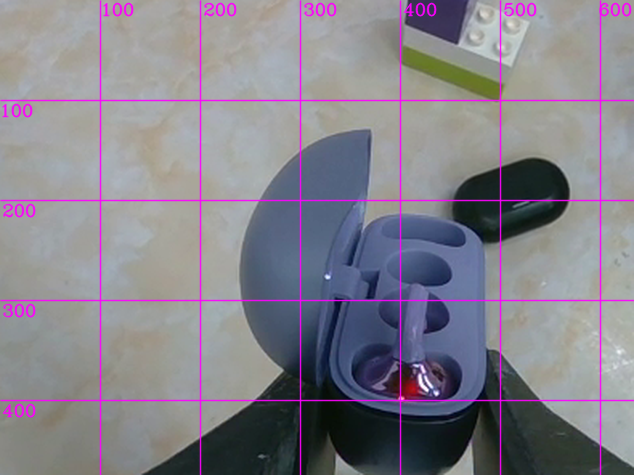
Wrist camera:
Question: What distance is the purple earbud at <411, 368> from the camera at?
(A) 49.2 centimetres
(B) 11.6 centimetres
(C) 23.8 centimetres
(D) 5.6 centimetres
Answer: B

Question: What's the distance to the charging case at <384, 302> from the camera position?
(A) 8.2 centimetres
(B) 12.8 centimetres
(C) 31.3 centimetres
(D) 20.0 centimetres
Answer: B

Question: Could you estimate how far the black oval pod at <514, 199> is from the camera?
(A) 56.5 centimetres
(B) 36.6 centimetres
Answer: B

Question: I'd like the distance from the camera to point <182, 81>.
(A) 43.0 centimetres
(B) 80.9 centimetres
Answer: A

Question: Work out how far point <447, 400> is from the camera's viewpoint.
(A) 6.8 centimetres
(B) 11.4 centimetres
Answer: B

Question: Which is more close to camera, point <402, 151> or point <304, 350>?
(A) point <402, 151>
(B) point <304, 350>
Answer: B

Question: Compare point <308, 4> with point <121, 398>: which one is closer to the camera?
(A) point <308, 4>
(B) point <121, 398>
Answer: B

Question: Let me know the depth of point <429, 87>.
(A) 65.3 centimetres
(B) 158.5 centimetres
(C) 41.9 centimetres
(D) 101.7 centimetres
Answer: C

